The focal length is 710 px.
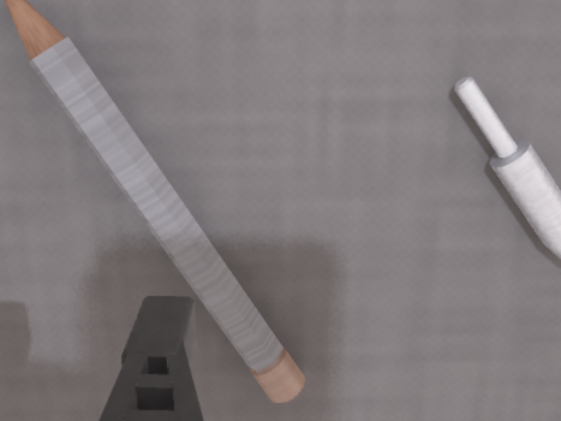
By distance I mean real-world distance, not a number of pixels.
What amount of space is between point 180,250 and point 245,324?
21mm

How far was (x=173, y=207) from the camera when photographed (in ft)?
0.462

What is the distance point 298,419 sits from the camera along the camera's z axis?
0.170 m

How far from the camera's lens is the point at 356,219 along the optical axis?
0.151m

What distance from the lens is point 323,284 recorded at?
0.513ft

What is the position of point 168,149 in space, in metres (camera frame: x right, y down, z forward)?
(-0.023, -0.012, 0.144)

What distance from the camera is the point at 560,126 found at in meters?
0.144

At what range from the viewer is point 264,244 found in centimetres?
15.2

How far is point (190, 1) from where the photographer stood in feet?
0.436

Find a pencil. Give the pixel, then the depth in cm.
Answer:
[153, 196], 13.8 cm

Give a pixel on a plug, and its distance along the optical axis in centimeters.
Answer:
[527,181], 13.9 centimeters

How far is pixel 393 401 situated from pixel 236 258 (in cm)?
5.2

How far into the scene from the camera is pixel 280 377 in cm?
15.5

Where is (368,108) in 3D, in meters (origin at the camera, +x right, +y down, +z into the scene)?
(0.017, -0.020, 0.142)

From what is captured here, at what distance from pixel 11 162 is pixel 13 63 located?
2.1 centimetres
